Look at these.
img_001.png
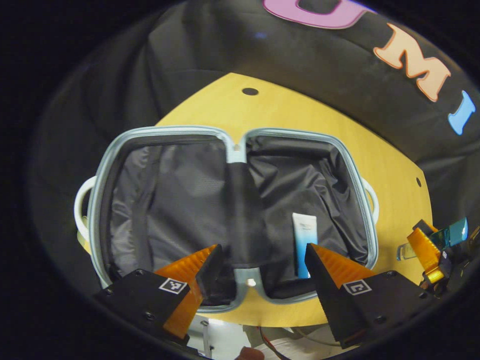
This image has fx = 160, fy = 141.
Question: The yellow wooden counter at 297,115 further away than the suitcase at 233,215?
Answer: yes

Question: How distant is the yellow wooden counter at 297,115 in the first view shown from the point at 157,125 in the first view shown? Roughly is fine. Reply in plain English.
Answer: In the real scene, the point at 157,125 in the first view shown and the yellow wooden counter at 297,115 in the first view shown are separated by 15 in, point to point.

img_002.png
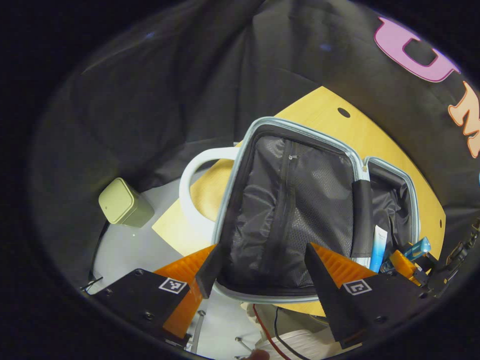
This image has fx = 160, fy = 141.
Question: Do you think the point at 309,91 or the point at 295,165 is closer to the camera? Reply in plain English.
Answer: The point at 309,91 and the point at 295,165 differ in depth, and the closer of them is the point at 295,165.

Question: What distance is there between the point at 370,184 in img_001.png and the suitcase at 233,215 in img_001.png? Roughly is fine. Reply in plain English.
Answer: A straight line from the point at 370,184 in img_001.png to the suitcase at 233,215 in img_001.png would be 16 in long.

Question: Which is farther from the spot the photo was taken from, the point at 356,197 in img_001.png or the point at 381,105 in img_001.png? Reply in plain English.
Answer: Between the point at 381,105 in img_001.png and the point at 356,197 in img_001.png, the one that lies farther from the camera is the point at 381,105 in img_001.png.

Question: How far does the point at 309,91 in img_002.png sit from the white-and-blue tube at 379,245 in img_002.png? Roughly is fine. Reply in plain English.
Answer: The vector from the white-and-blue tube at 379,245 in img_002.png to the point at 309,91 in img_002.png has a length of 28 in.

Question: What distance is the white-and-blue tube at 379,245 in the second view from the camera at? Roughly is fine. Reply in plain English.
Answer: The camera sees the white-and-blue tube at 379,245 in the second view at a depth of 9 in.

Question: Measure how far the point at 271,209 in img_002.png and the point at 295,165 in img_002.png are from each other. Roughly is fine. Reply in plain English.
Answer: Going straight from the point at 271,209 in img_002.png to the point at 295,165 in img_002.png covers 4 in.

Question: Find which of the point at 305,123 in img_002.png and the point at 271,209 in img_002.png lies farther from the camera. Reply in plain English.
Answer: Ranking the point at 305,123 in img_002.png and the point at 271,209 in img_002.png by depth, the farther comes out as the point at 305,123 in img_002.png.

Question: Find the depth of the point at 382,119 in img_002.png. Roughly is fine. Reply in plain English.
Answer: The point at 382,119 in img_002.png lies at roughly 16 in from the camera.

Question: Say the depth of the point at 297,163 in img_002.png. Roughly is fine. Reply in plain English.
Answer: Relative to the camera, the point at 297,163 in img_002.png sits at a depth of 10 in.

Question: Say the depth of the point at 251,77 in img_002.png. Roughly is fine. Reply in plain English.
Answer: The estimated depth of the point at 251,77 in img_002.png from the camera is 24 in.

